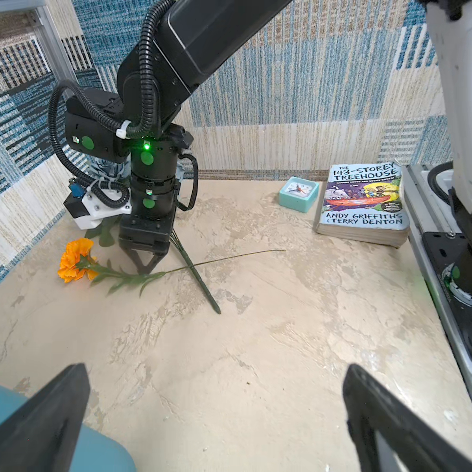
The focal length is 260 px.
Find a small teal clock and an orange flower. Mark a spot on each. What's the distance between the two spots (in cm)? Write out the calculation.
Small teal clock: pixel (299, 192), depth ~ 52.3 cm
Orange flower: pixel (79, 248), depth ~ 48.4 cm
Difference across the image ~ 42.7 cm
Depth difference = 52.3 - 48.4 = 3.9 cm
Total distance = sqrt(difference across the image**2 + depth difference**2) = sqrt(42.7**2 + 3.9**2) = 42.9 cm
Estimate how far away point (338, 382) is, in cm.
30.0
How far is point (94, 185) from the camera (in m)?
0.35
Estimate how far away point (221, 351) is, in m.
0.35
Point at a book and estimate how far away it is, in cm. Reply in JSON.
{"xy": [359, 210], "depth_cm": 46.2}
